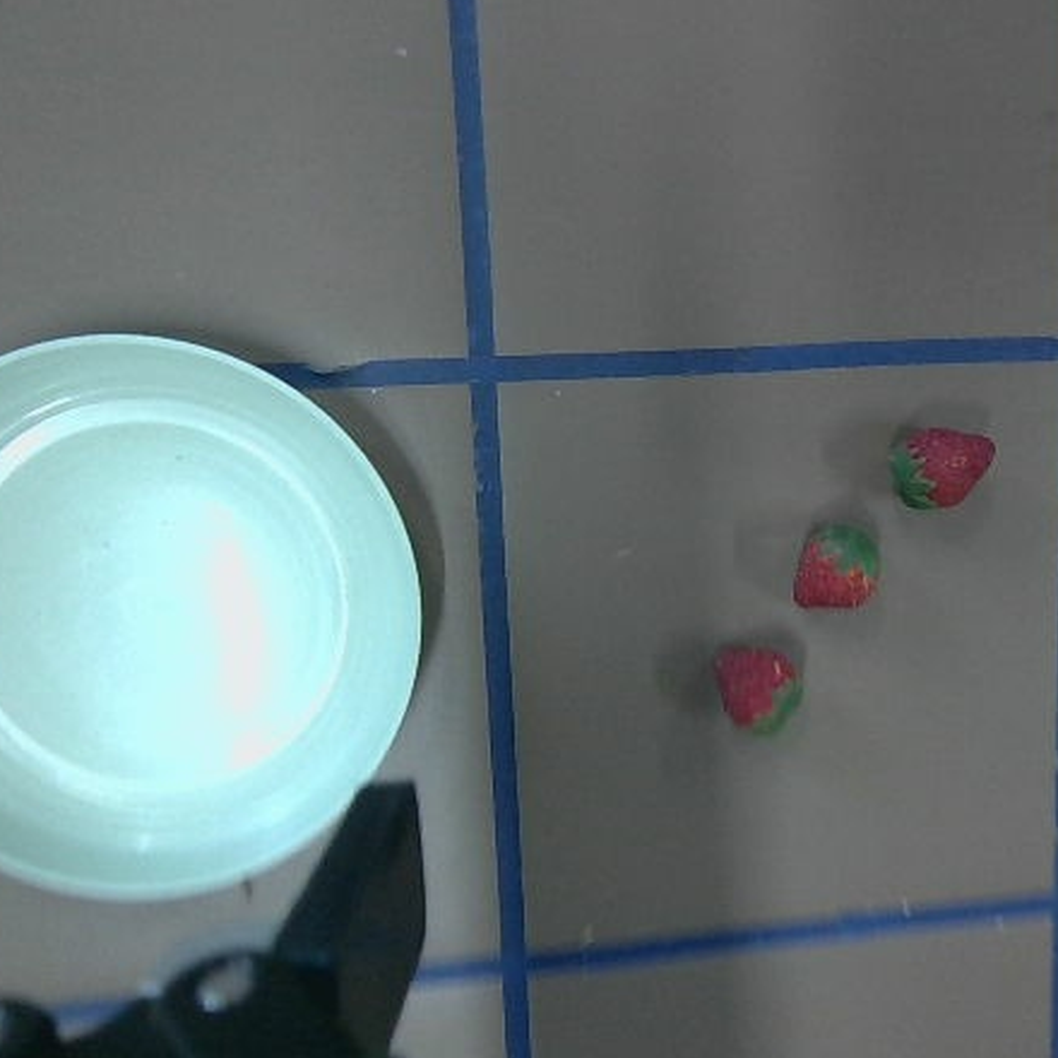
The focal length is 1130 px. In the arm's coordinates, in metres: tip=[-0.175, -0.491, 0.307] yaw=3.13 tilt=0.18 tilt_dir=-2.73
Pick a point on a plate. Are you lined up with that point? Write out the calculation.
Plate: pixel (157, 592)
Going straight down, the gripper lands at: (602, 539)
Gap right in the picture ≈ -0.164 m
Gap up in the picture ≈ -0.013 m
Picture right, in the arm's axes = (cos(yaw), sin(yaw)) = (cos(3.13), sin(3.13)) = (-1.000, 0.012)
Picture up, in the arm's axes = (-sin(yaw), cos(yaw)) = (-0.012, -1.000)
Move = gap right × picture right + gap up × picture up = -0.164 × (-1.000, 0.012) + (-0.013) × (-0.012, -1.000) = (0.164, 0.011) m
Target = tip + move = (-0.175, -0.491) + (0.164, 0.011) = (-0.011, -0.480) m
Length of the move = √(0.164² + 0.011²) = 0.164 m
Lined up (within 0.02 m)? 0.164 ≥ 0.02, so no
